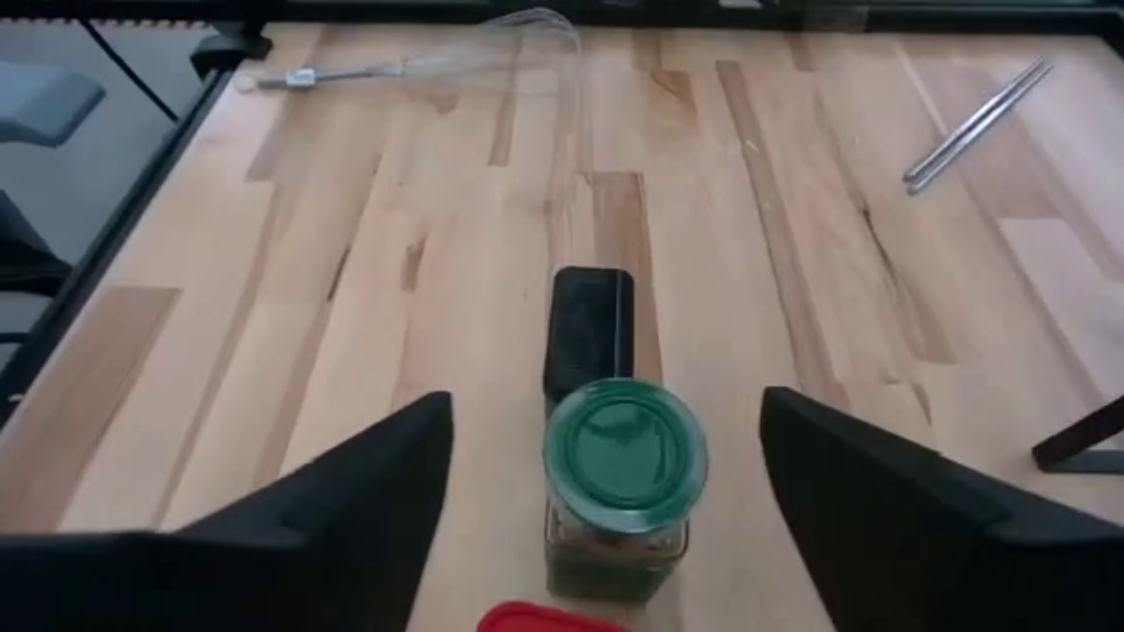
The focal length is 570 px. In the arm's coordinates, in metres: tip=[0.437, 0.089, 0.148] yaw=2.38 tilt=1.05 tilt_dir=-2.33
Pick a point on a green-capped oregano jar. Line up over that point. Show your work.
Green-capped oregano jar: pixel (624, 464)
Where the gripper would land: (598, 506)
Gap right in the picture ≈ 0.007 m
Gap up in the picture ≈ 0.011 m
Picture right, in the arm's axes = (cos(yaw), sin(yaw)) = (cos(2.38), sin(2.38)) = (-0.724, 0.690)
Picture up, in the arm's axes = (-sin(yaw), cos(yaw)) = (-0.690, -0.724)
Move = gap right × picture right + gap up × picture up = 0.007 × (-0.724, 0.690) + 0.011 × (-0.690, -0.724) = (-0.013, -0.003) m
Goal = tip + move = (0.437, 0.089) + (-0.013, -0.003) = (0.424, 0.086) m
Distance to move = √((-0.013)² + (-0.003)²) = 0.013 m
Lined up before moving (within 0.02 m)? 0.013 < 0.02, so yes
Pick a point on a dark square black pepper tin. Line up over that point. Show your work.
Dark square black pepper tin: pixel (589, 329)
Where the gripper would land: (598, 506)
Gap right in the picture ≈ 0.001 m
Gap up in the picture ≈ 0.074 m
Picture right, in the arm's axes = (cos(yaw), sin(yaw)) = (cos(2.38), sin(2.38)) = (-0.724, 0.690)
Picture up, in the arm's axes = (-sin(yaw), cos(yaw)) = (-0.690, -0.724)
Move = gap right × picture right + gap up × picture up = 0.001 × (-0.724, 0.690) + 0.074 × (-0.690, -0.724) = (-0.052, -0.053) m
Goal = tip + move = (0.437, 0.089) + (-0.052, -0.053) = (0.385, 0.036) m
Distance to move = √((-0.052)² + (-0.053)²) = 0.074 m
Lined up before moving (within 0.02 m)? 0.074 ≥ 0.02, so no
